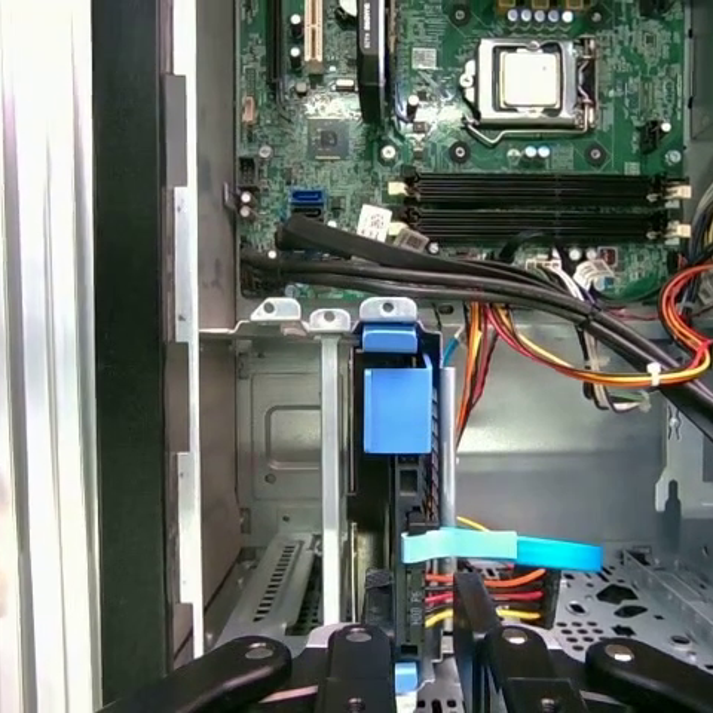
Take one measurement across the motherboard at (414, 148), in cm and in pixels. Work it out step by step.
True size ≈ 24.6 cm
Endpoints: (236, 148), (682, 148)
Size in the image = 682 - 236 = 446 px
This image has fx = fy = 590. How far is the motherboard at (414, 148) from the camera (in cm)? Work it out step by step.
Depth = focal length * true size / size in the image = 590 * 24.6 / 446 = 32.5 cm
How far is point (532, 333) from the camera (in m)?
0.34
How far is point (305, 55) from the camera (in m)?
0.31
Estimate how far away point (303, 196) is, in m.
0.31
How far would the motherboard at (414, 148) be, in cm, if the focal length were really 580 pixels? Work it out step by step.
Depth = focal length * true size / size in the image = 580 * 24.6 / 446 = 32.0 cm
